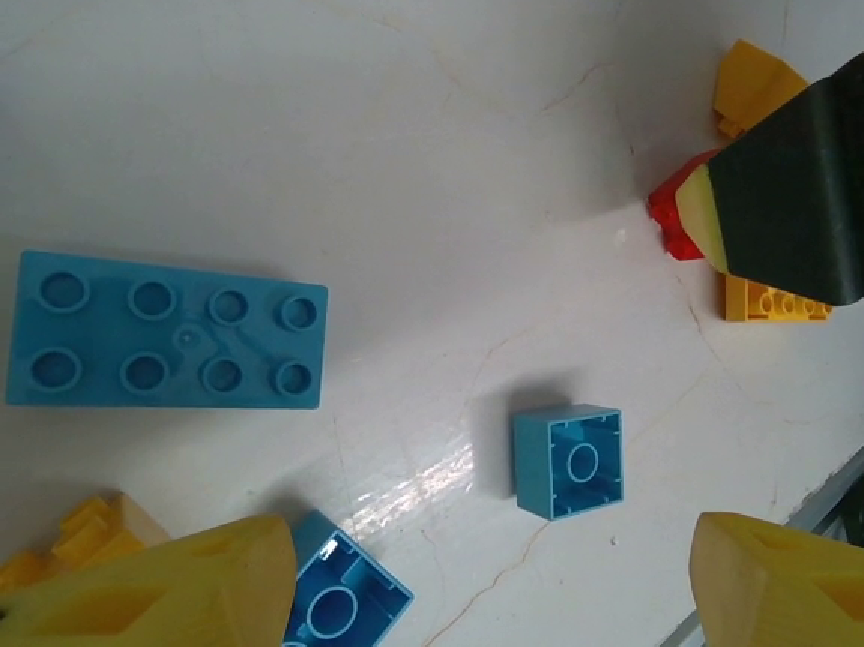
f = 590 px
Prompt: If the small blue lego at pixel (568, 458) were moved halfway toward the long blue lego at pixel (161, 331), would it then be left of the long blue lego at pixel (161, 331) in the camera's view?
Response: no

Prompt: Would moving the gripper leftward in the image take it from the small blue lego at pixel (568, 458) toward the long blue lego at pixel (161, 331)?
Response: yes

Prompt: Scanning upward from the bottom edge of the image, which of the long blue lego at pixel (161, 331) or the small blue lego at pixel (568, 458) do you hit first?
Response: the small blue lego

